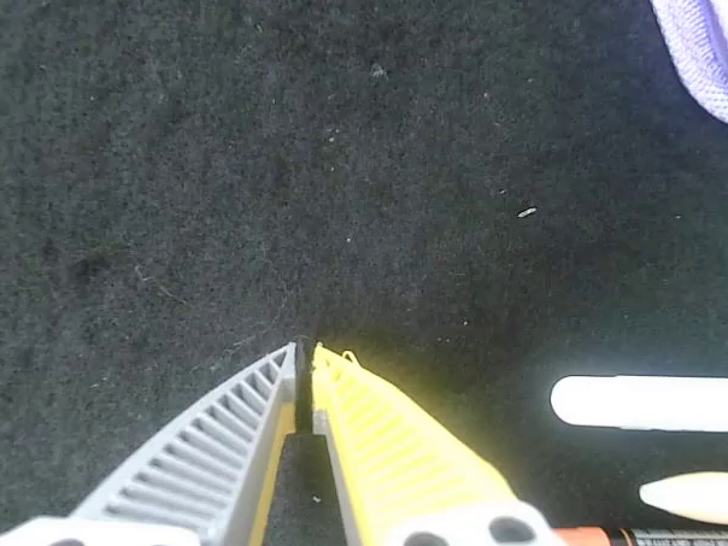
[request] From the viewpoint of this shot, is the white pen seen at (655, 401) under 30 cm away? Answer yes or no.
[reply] yes
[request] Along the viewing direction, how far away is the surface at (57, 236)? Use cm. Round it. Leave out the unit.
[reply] 14
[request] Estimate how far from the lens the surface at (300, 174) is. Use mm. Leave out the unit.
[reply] 141
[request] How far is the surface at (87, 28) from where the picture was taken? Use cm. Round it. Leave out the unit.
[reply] 15
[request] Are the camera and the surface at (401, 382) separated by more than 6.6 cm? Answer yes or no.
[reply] yes
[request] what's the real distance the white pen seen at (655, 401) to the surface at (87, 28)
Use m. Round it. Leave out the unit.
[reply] 0.17
